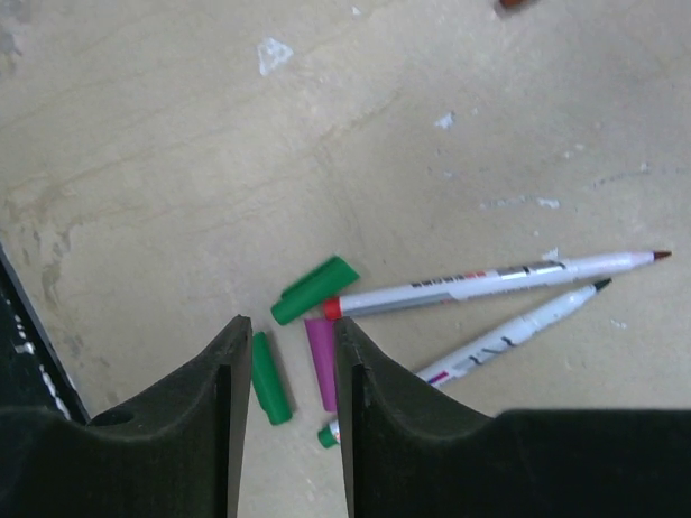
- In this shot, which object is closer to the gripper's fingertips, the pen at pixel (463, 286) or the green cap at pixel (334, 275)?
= green cap
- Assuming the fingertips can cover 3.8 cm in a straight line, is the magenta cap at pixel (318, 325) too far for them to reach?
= Yep
